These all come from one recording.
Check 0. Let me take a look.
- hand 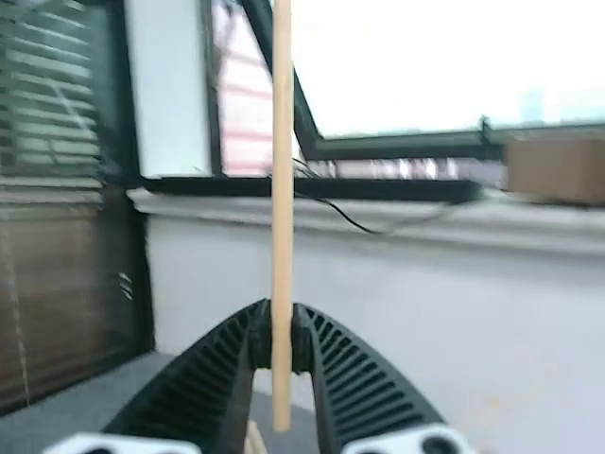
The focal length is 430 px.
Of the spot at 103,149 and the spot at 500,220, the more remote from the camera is the spot at 103,149.
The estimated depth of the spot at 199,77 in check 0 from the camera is 74.0 cm.
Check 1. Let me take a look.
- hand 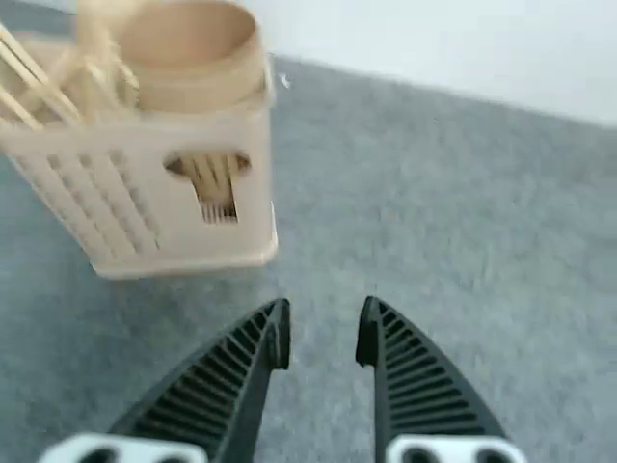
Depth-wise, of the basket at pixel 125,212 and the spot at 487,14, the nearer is the basket at pixel 125,212.
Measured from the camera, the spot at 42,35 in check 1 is 54.1 cm away.
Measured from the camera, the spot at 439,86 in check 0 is 69.0 cm away.
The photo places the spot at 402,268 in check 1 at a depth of 35.2 cm.
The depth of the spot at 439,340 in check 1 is 31.5 cm.
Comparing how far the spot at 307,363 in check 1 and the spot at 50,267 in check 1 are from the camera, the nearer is the spot at 307,363 in check 1.
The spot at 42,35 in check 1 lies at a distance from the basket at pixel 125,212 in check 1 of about 41.4 cm.
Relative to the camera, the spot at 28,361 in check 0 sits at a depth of 58.5 cm.
